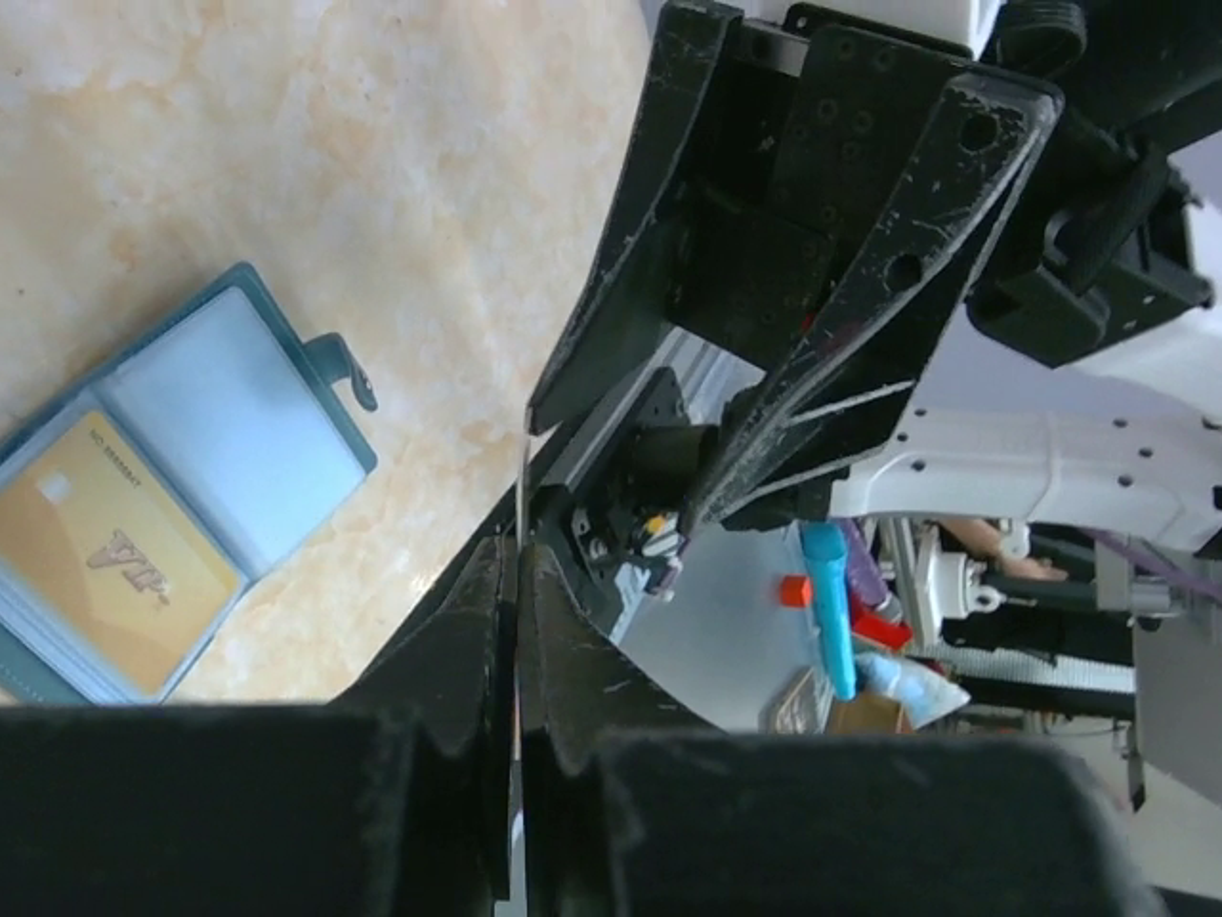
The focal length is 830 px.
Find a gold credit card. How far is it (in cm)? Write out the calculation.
Pixel: (86, 526)
Edge pixels: (29, 464), (201, 636)
Size in the image = sqrt((201 - 29)^2 + (636 - 464)^2) = 243 px
Real size ≈ 8.4 cm
Distance from the camera = focal length * real size / size in the image = 830 * 8.4 / 243 = 28.7 cm
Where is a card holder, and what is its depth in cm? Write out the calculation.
Pixel: (216, 400)
Edge pixels: (56, 397), (232, 609)
Size in the image = sqrt((232 - 56)^2 + (609 - 397)^2) = 276 px
Real size ≈ 9.7 cm
Distance from the camera = focal length * real size / size in the image = 830 * 9.7 / 276 = 29.2 cm
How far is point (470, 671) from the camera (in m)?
0.087
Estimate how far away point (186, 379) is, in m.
0.293
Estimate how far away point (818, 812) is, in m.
0.031
